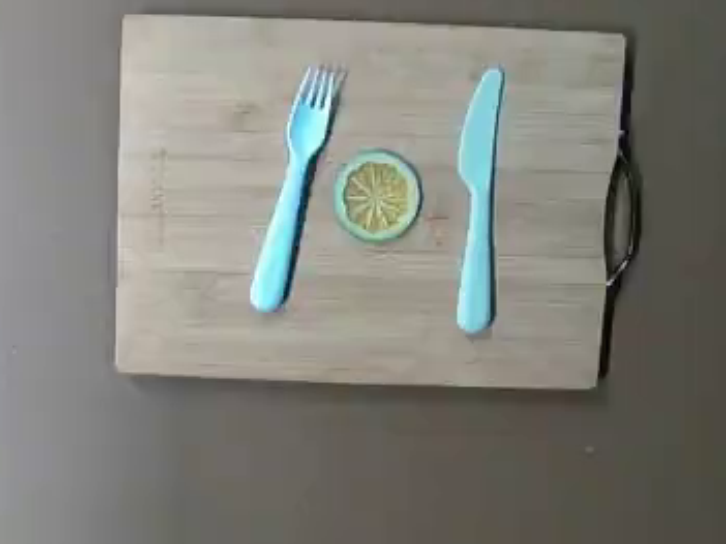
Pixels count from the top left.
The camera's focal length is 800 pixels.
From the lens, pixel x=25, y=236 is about 21 in away.
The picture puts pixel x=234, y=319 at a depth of 21 in.
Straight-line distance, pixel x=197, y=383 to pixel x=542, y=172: 11 in.
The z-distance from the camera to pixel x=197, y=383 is 22 in.
